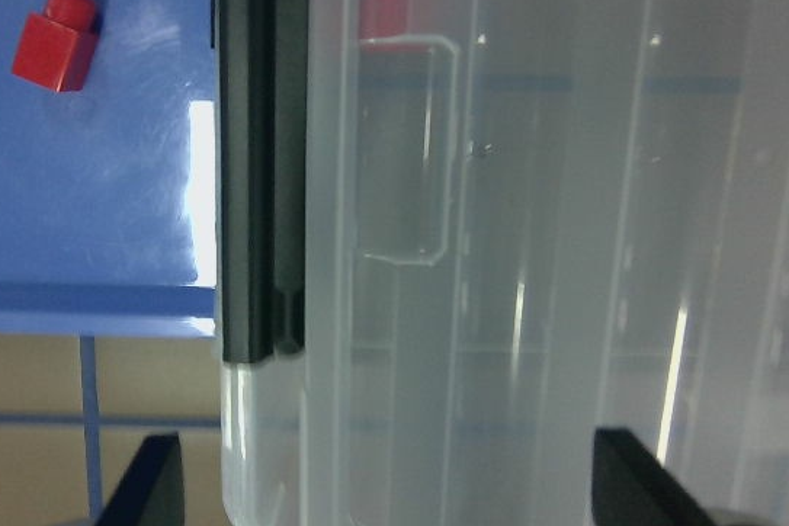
(1) Up or down, going by the wrist camera, to point the end effector at the red block at pixel (57, 45)?
Solution: up
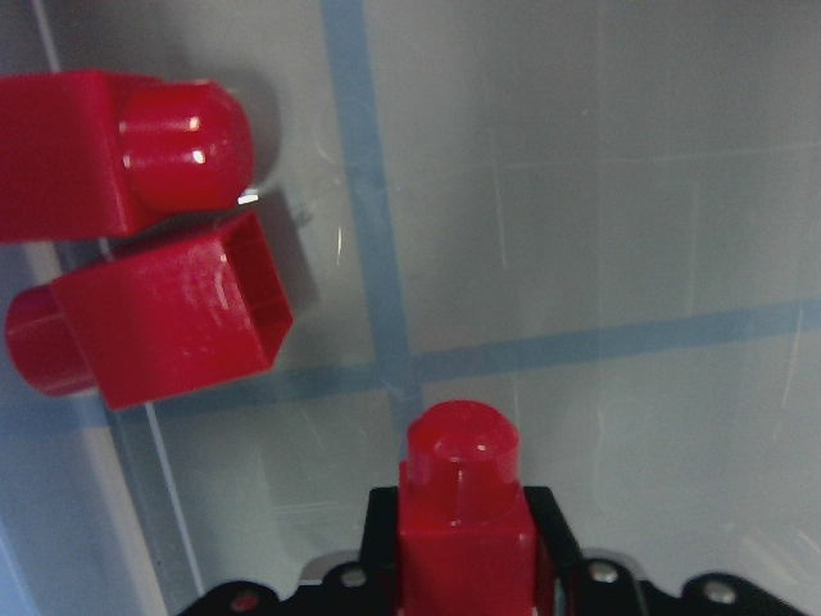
(2) Up or down, going by the wrist camera, to point the end effector at the red block at pixel (186, 313)?
Solution: up
